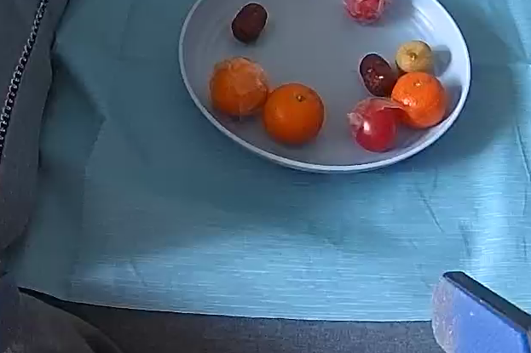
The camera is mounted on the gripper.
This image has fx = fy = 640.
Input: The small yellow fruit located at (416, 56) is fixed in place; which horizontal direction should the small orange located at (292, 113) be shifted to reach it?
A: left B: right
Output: B
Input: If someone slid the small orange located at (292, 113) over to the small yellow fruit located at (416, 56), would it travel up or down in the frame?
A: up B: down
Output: A
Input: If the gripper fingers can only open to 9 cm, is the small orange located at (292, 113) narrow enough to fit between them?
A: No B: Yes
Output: B
